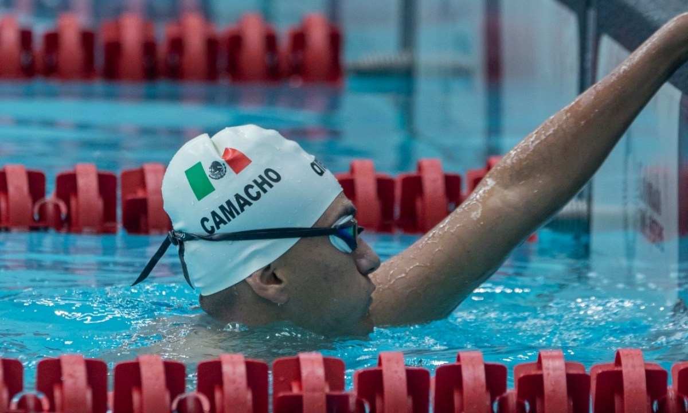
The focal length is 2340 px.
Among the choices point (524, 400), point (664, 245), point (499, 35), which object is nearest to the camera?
point (524, 400)

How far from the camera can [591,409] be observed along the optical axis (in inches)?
190

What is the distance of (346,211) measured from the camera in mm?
4945

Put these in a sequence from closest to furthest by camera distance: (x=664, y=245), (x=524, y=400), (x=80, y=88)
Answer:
(x=524, y=400)
(x=664, y=245)
(x=80, y=88)

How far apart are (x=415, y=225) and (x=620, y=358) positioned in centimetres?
396

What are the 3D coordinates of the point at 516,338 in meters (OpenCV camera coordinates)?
(0.44, 0.33, 5.89)

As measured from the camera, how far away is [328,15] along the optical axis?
59.8 ft

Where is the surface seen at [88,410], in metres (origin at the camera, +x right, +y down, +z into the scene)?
(-0.48, 0.38, 4.36)

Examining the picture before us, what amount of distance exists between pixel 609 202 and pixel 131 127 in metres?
5.15

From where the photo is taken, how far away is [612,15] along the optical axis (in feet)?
24.3

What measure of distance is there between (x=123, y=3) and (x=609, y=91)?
13477mm

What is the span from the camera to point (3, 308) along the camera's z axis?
612 centimetres

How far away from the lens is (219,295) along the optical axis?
4.97 metres

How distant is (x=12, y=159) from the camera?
34.5 ft

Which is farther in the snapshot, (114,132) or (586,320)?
(114,132)

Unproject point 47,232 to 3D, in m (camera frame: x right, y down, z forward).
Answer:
(-1.04, 0.09, 8.19)

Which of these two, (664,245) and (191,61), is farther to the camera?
(191,61)

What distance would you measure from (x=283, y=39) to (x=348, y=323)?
11789mm

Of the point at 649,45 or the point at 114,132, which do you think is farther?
the point at 114,132

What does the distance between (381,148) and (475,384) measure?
7.52m

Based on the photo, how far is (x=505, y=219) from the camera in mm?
5246

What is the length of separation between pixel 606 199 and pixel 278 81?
26.3ft

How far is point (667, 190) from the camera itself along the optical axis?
21.4 feet
